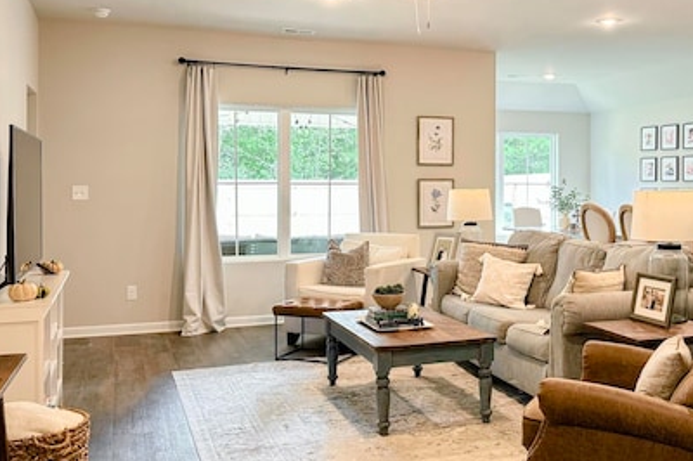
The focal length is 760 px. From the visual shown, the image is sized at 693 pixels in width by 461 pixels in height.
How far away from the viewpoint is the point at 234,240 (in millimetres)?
7335

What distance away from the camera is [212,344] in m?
6.47

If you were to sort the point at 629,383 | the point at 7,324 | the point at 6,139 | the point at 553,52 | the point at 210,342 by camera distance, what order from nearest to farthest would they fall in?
the point at 629,383, the point at 7,324, the point at 6,139, the point at 210,342, the point at 553,52

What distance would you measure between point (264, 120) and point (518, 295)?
3.38m

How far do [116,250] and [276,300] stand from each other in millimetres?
1505

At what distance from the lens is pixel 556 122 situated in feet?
35.8

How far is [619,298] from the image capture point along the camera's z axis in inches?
156

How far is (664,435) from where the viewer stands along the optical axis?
7.97 ft

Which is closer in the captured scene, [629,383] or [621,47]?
[629,383]

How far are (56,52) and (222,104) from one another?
1430mm

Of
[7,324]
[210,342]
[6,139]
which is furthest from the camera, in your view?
[210,342]

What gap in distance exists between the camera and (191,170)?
6935 mm

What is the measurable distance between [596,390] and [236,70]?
5373 mm

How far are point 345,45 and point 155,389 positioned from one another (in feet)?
12.8

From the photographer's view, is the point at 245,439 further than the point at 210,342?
No

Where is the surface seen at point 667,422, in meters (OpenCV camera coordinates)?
(1.07, 0.64, 2.43)

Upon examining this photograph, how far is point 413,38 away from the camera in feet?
24.1

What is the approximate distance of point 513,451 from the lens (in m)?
3.65

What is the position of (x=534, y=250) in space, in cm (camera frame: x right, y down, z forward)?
(133, 14, 525)

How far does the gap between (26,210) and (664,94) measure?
7.76m

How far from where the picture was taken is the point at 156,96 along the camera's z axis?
7.00 meters

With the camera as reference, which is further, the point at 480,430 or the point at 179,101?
the point at 179,101

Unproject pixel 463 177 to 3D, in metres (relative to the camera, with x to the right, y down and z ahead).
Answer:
(1.24, -0.56, 7.93)
